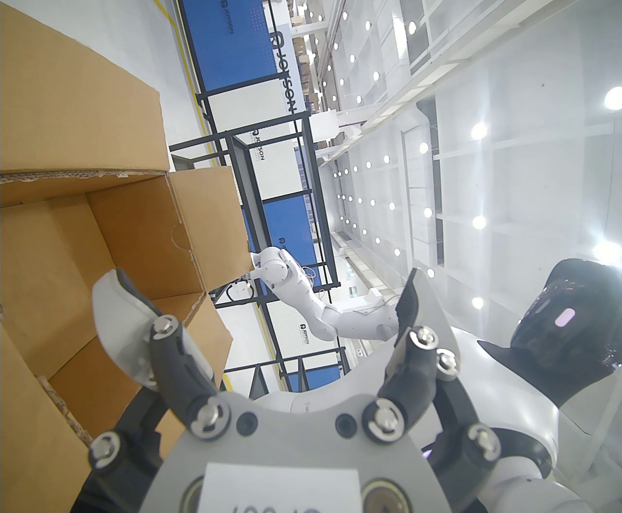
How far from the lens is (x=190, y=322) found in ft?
1.174

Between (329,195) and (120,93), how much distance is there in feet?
24.994

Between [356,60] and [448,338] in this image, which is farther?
[356,60]

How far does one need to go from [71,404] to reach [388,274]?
24.572ft

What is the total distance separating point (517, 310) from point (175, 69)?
641.8cm

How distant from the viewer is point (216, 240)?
18.04 inches

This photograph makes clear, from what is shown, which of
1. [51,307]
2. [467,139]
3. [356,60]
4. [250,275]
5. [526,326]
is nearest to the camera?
[51,307]

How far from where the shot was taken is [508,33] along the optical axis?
333.8cm

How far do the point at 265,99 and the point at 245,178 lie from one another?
2.254m

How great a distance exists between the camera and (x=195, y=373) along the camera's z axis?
76mm

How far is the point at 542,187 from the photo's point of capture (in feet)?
11.768

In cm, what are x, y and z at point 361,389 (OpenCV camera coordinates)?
(12.8, 25.9, 46.0)

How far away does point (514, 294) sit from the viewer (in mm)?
4281

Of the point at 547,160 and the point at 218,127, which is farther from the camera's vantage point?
the point at 547,160

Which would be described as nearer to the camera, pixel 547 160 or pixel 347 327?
pixel 347 327

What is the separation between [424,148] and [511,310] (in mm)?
3965

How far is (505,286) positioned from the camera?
4.414 meters

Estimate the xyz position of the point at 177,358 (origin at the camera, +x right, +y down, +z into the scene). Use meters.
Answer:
(-0.041, 0.033, 0.077)

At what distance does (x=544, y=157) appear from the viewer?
3.458 metres

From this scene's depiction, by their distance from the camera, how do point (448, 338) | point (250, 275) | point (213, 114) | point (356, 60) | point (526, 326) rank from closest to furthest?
point (448, 338) < point (526, 326) < point (250, 275) < point (213, 114) < point (356, 60)

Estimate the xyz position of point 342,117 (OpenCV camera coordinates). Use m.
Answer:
(1.198, -3.755, 6.019)

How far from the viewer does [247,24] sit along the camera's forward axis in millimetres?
2429

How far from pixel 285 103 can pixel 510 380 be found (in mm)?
3223
